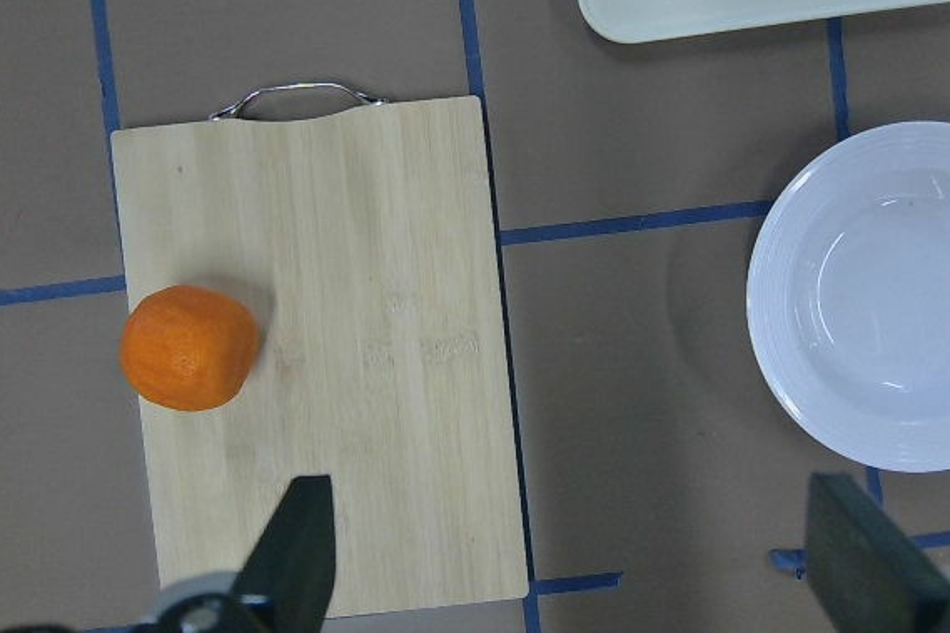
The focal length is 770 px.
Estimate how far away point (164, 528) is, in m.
0.51
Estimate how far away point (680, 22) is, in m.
0.51
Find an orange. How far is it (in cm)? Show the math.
Position in the image: (192, 348)
Edges: (126, 327), (251, 369)
Apparent span = sqrt((251 - 126)**2 + (369 - 327)**2) = 132 px
True span ~ 7.5 cm
Depth = focal length * true span / apparent span = 770 * 7.5 / 132 = 43.8 cm
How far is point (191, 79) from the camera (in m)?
0.51
